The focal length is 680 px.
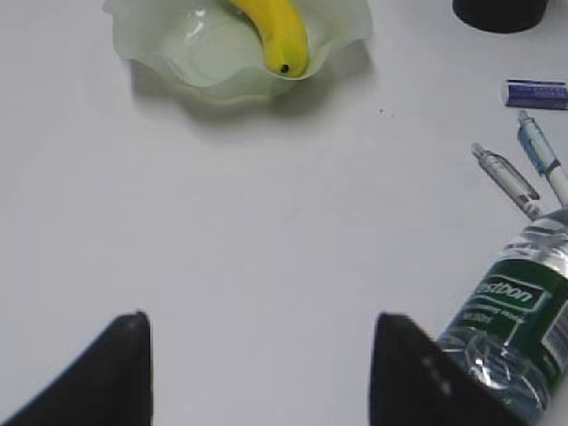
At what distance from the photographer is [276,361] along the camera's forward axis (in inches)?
15.30

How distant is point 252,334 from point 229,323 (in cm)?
1.6

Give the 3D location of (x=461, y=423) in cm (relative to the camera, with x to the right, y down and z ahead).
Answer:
(2.1, 2.5, 8.4)

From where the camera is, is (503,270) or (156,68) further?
(156,68)

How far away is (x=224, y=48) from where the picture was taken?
570mm

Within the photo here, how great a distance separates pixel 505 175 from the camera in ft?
1.56

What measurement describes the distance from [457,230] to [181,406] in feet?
0.68

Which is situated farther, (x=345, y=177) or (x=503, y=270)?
(x=345, y=177)

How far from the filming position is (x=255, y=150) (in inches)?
19.49

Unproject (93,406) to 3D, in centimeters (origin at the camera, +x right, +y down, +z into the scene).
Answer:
(-2.4, 2.4, 8.6)

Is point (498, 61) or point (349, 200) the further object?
point (498, 61)

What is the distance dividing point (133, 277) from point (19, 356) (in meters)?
0.08

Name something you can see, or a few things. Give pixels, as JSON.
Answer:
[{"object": "water bottle", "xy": [527, 315]}]

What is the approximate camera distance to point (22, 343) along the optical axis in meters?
0.40

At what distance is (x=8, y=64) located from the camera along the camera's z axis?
1.851 feet

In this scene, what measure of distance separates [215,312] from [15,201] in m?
0.17

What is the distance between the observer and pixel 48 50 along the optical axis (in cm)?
57.6

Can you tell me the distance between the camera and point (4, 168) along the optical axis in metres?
0.48
